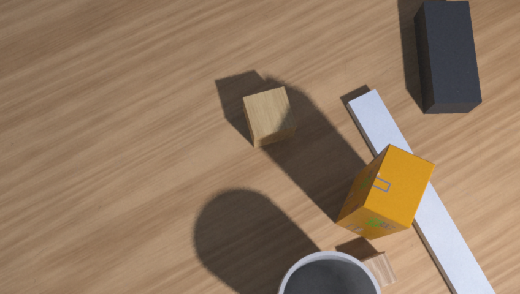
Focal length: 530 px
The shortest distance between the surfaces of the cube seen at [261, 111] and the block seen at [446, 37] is 13.4 centimetres.
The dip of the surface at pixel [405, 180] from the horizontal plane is 0 degrees.
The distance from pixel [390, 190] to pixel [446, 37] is 21.3 centimetres.
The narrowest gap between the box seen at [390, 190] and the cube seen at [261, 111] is 7.2 centimetres.
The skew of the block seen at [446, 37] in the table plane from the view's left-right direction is 89 degrees.
